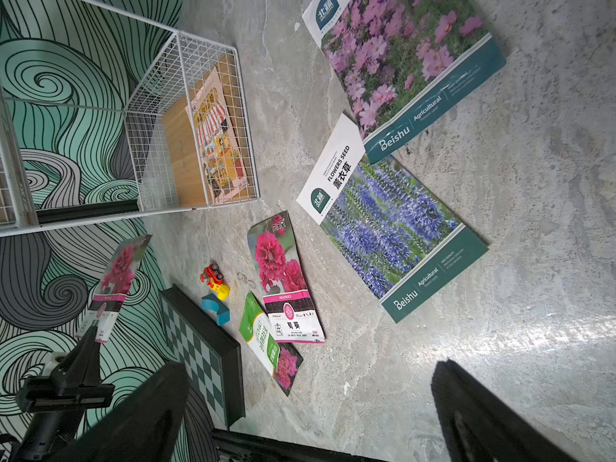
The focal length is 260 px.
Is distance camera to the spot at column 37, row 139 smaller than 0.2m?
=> nope
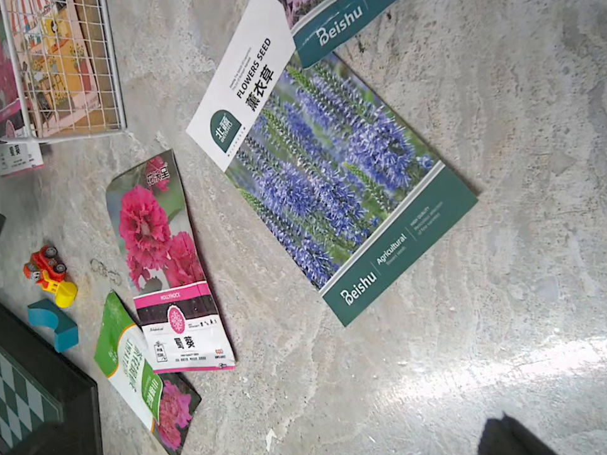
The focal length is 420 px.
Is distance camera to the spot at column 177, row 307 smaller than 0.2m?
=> nope
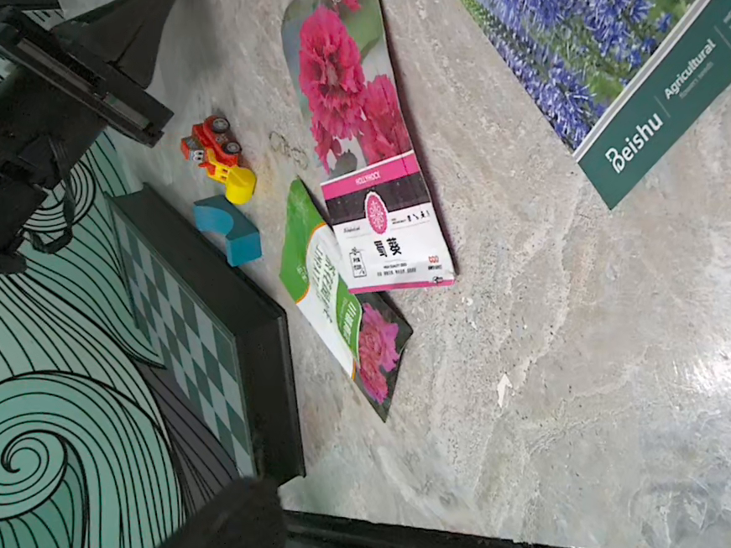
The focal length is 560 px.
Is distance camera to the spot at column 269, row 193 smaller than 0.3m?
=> nope
